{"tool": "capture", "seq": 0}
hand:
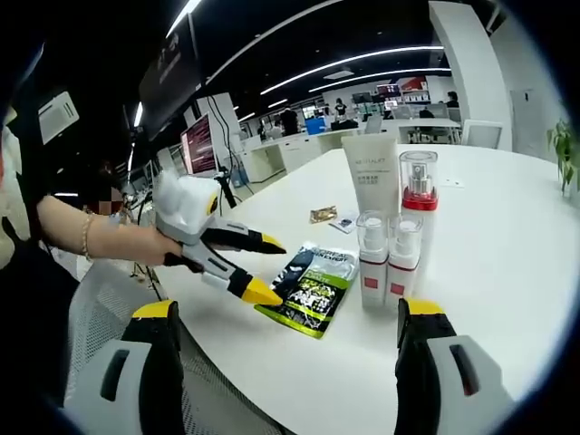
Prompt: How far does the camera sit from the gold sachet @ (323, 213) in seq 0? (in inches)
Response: 18.1 inches or so.

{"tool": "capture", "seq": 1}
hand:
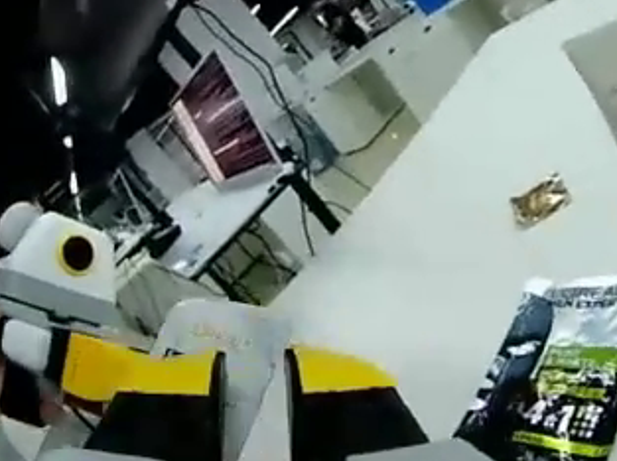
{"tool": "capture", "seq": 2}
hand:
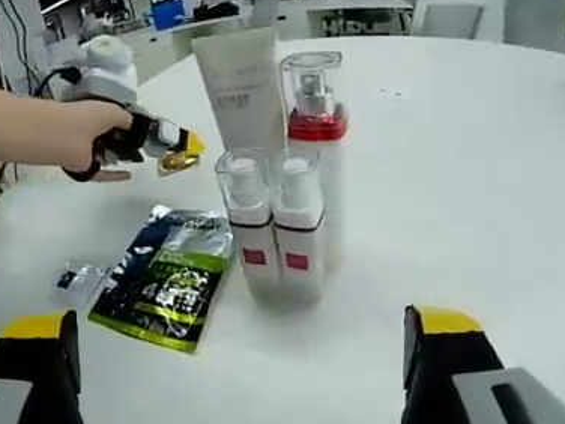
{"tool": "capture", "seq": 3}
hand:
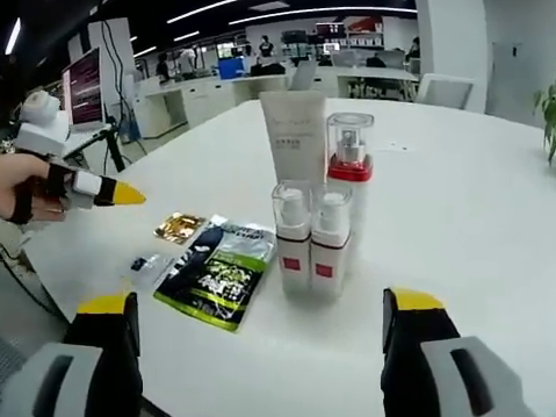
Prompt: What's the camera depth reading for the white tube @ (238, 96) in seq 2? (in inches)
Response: Approximately 8.1 inches.

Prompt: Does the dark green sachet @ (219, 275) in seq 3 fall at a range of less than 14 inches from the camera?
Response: Yes.

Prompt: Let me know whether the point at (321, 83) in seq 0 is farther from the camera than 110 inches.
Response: Yes.

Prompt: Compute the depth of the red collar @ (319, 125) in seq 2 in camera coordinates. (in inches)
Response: 7.5 inches from the camera.

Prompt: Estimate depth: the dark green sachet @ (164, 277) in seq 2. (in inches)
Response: I'd say 10.7 inches.

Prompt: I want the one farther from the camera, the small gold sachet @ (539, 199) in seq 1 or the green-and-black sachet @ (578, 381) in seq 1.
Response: Farther: the small gold sachet

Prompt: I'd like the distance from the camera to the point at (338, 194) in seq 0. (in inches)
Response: 21.0 inches or so.

